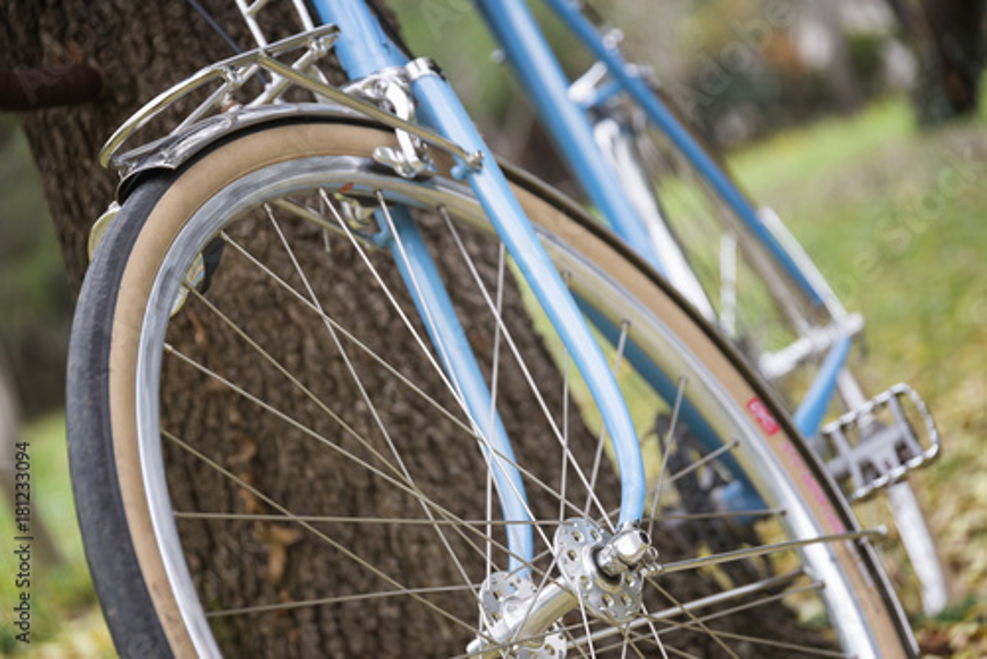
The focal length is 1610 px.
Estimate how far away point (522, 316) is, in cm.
142.3
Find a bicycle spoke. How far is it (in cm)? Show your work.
Pixel: (368, 399)
Endpoints: (265, 206), (478, 600)
Span in pixels = sqrt((478 - 265)**2 + (600 - 206)**2) = 448 px
Actual span ~ 25.8 cm
Depth = focal length * actual span / span in pixels = 1610 * 25.8 / 448 = 92.7 cm
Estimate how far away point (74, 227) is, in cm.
135.4
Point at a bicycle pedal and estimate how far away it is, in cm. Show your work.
Pixel: (881, 442)
Endpoints: (834, 476), (926, 409)
Span in pixels = sqrt((926 - 834)**2 + (476 - 409)**2) = 114 px
Actual span ~ 9.8 cm
Depth = focal length * actual span / span in pixels = 1610 * 9.8 / 114 = 138.4 cm
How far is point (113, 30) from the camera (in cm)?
128.6
